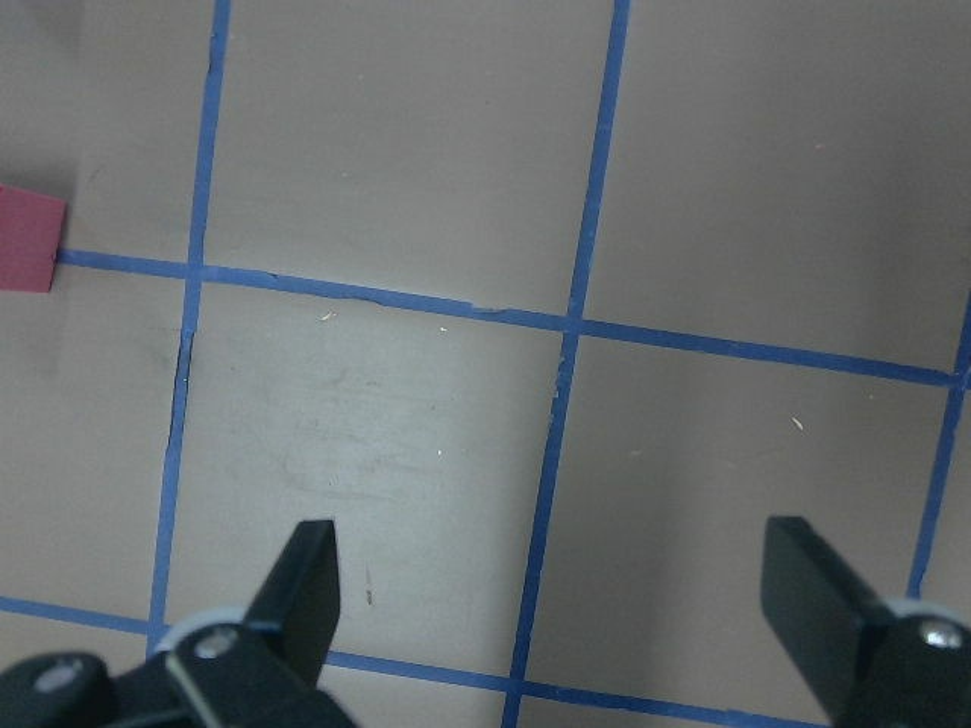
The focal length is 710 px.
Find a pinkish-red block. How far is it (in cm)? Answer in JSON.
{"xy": [32, 219], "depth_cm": 41.8}
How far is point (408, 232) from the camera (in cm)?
43.8
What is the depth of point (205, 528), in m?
0.46
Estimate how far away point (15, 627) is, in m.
0.47
